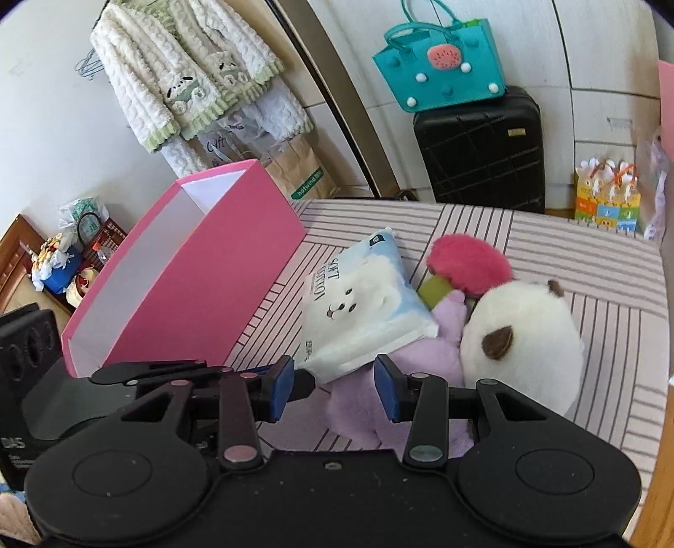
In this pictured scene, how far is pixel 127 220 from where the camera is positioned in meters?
1.263

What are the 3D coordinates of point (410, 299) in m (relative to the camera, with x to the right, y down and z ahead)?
(0.045, 0.004, 0.176)

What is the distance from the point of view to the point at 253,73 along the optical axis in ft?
2.882

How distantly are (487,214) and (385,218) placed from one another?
106 millimetres

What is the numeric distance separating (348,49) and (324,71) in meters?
0.254

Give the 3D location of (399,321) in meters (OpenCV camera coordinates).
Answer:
(0.035, 0.015, 0.165)

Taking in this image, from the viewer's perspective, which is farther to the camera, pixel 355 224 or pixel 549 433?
pixel 355 224

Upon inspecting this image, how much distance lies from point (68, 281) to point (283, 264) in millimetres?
1166

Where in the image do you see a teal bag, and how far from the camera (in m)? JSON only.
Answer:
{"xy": [442, 71], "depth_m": 0.588}

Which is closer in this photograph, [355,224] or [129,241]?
[355,224]

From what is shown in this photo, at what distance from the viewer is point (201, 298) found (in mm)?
265

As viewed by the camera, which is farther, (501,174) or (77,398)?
(501,174)

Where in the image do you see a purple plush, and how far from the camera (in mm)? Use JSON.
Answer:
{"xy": [362, 404], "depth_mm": 179}

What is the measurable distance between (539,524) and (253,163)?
0.330 m

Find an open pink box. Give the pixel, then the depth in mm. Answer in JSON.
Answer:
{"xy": [189, 287], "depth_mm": 253}

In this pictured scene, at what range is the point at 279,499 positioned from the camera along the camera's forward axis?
0.144ft

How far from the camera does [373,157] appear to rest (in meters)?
1.193

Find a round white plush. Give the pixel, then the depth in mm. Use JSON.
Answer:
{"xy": [522, 345], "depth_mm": 120}

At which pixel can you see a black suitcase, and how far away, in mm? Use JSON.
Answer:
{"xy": [480, 147], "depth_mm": 679}

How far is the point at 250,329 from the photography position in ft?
1.015

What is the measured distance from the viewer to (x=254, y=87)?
2.995ft

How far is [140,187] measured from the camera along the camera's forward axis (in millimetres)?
1279
